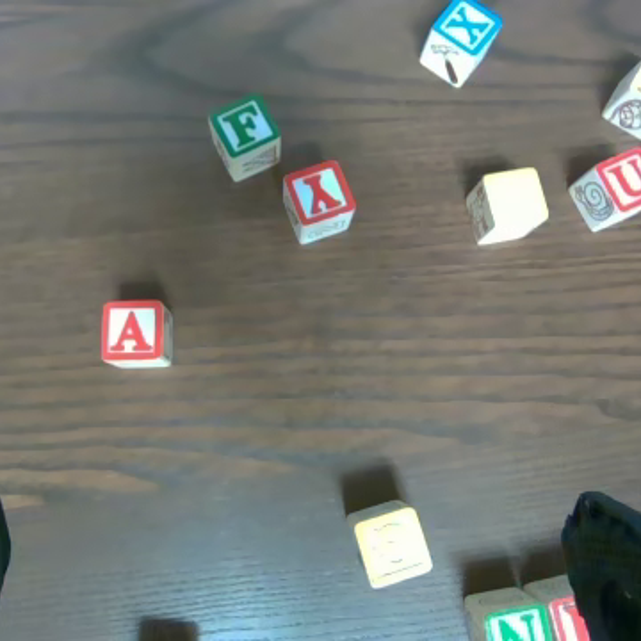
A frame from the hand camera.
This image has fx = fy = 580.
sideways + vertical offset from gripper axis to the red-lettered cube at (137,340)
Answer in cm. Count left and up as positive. [+7.1, -6.2]
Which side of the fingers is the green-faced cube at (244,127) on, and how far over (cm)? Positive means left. +1.9
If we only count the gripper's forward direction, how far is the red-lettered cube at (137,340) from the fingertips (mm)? 182
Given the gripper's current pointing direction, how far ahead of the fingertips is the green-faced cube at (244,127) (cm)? 25.2
